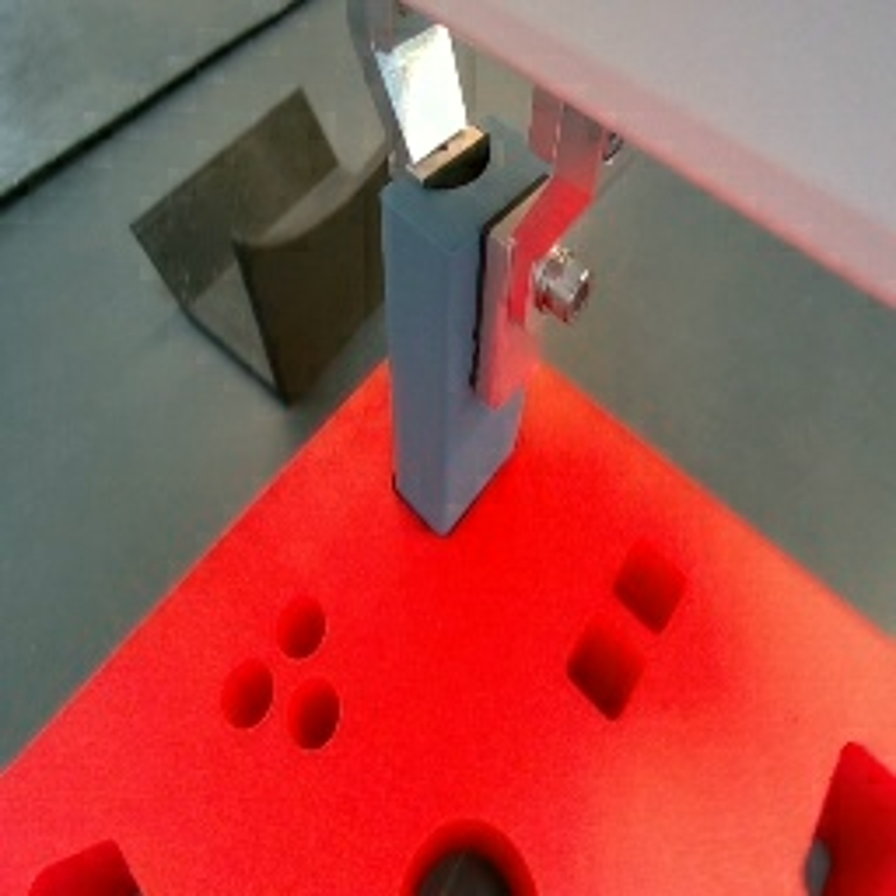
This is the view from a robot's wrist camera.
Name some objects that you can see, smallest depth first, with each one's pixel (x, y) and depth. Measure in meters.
red board with holes: [603, 680]; 0.177 m
dark gray plastic bracket: [271, 246]; 0.213 m

